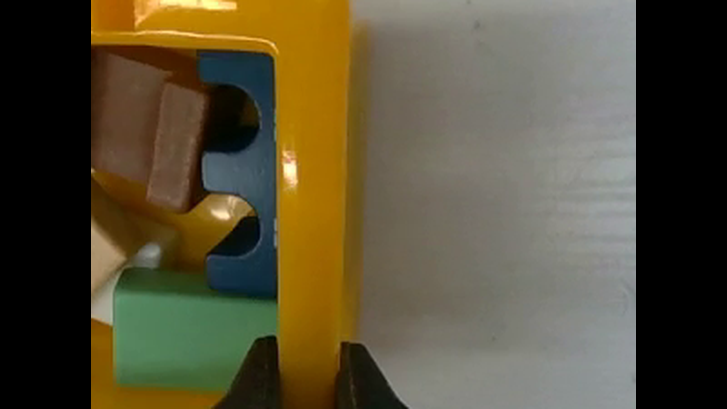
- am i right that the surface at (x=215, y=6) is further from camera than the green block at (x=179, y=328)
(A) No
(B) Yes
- A
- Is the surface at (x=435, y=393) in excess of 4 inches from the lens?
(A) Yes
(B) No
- A
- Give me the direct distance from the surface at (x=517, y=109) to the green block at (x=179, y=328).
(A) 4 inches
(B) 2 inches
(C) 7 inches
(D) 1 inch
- A
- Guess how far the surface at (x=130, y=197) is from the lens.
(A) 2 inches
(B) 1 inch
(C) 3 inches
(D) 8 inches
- D
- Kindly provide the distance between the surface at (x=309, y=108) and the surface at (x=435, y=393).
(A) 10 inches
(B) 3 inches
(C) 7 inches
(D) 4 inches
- D
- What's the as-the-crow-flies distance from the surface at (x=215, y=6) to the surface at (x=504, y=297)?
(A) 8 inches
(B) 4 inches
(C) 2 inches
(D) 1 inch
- B
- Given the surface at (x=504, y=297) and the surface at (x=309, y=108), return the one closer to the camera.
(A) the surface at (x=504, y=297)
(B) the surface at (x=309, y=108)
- B
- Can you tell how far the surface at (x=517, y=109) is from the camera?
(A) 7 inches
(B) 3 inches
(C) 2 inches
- A
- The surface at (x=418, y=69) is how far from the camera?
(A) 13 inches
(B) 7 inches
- B
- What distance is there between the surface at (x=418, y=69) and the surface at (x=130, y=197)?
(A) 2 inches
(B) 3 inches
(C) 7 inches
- B
